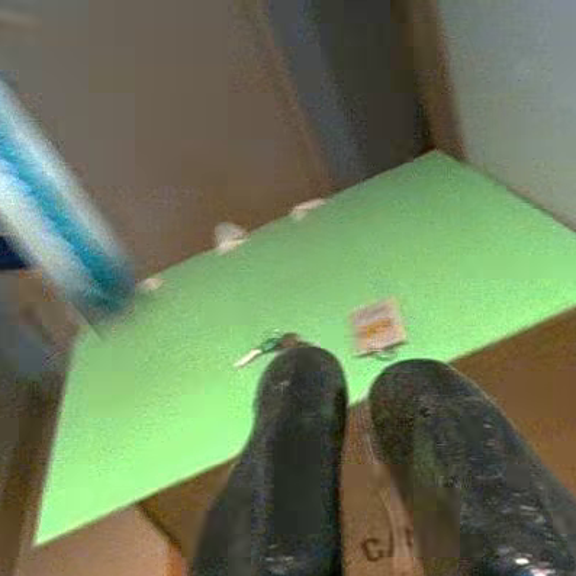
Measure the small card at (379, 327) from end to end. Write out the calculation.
Actual span ≈ 5.0 cm
Edge pixels: (353, 334), (401, 322)
Apparent span = √((401 − 353)² + (334 − 322)²) = 49 px
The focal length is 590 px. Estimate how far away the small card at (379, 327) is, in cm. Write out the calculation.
Distance = focal length × actual span / apparent span = 590 × 5.0 / 49 = 60.2 cm
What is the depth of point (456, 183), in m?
0.791
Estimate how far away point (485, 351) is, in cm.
54.1
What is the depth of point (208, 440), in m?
0.575
